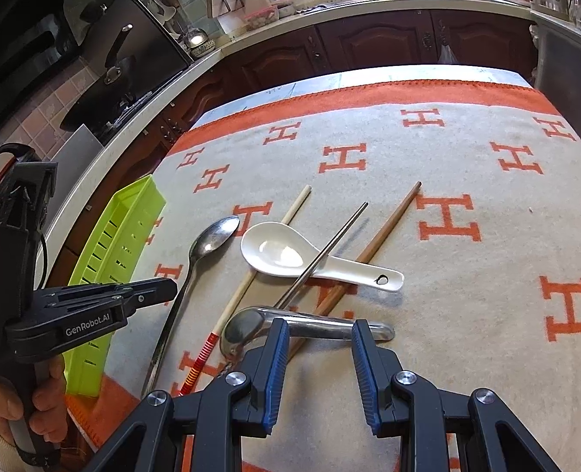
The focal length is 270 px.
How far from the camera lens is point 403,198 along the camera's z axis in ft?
0.649

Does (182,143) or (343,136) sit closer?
(343,136)

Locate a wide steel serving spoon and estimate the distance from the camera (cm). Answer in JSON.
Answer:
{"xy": [307, 326], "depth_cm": 14.5}

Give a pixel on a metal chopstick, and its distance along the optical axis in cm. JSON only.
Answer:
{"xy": [329, 247], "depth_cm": 18.2}

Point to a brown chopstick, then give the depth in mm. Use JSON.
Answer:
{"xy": [377, 243], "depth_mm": 179}

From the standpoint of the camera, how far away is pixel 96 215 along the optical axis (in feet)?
1.497

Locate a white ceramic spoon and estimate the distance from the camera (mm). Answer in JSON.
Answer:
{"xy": [281, 252], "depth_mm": 198}

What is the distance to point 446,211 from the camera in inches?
6.87

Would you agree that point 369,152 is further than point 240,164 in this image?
No

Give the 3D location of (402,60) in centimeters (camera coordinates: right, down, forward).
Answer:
(34.8, -59.9, 68.9)

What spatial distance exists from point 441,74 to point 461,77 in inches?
1.36

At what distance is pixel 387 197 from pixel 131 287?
21.6 centimetres

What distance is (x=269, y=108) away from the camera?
41.1 centimetres

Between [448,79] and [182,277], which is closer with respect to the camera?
[182,277]

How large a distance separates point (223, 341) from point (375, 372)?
11.5 cm

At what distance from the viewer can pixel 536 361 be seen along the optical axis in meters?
0.089

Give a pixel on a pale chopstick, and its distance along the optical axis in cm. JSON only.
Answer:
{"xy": [242, 286], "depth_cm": 20.3}

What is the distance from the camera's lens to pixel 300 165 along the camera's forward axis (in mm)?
274

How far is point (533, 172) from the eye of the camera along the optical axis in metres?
0.159

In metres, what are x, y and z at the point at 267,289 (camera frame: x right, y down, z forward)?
(-0.018, 0.040, 0.197)

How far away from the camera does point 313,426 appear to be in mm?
125

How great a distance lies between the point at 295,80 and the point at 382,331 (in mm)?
951
